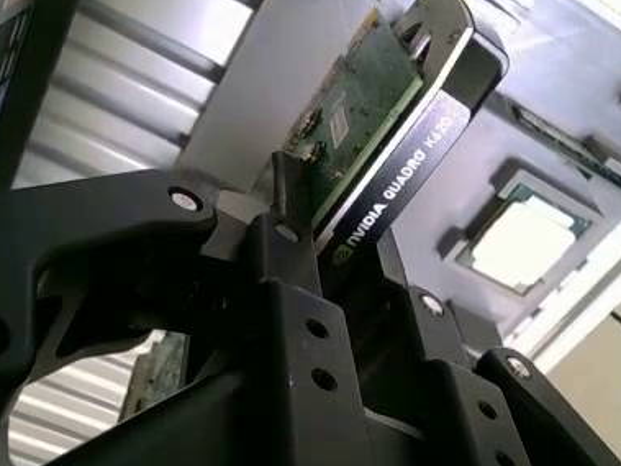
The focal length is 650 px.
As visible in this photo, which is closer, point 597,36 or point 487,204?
point 597,36

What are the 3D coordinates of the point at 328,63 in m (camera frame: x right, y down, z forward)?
(0.008, -0.078, 0.299)

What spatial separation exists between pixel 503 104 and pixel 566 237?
3.05 inches

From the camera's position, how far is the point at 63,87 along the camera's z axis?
30.6cm

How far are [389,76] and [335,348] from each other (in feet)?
0.207

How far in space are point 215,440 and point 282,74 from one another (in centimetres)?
24.8

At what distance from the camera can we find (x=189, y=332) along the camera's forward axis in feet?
0.360

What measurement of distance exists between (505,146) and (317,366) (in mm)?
262

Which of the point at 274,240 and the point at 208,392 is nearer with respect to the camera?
the point at 208,392

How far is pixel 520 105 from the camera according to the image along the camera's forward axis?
30.5 cm

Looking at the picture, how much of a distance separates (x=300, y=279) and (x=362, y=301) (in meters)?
0.027

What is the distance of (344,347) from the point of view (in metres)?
0.090

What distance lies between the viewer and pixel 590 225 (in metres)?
0.330

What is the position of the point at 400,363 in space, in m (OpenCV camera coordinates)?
(0.015, 0.021, 0.107)

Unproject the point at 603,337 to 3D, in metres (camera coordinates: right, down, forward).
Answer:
(0.694, 0.247, 1.543)

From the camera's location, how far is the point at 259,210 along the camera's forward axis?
5.01 inches

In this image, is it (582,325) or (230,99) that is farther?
(582,325)

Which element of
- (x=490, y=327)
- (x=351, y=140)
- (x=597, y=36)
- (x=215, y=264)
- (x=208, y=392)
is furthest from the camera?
(x=490, y=327)

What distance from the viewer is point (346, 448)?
71 millimetres

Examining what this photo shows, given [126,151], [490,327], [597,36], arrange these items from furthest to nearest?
[490,327]
[126,151]
[597,36]

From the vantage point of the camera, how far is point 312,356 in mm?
84

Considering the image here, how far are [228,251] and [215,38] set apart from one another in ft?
0.696

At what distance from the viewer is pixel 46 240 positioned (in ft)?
0.270
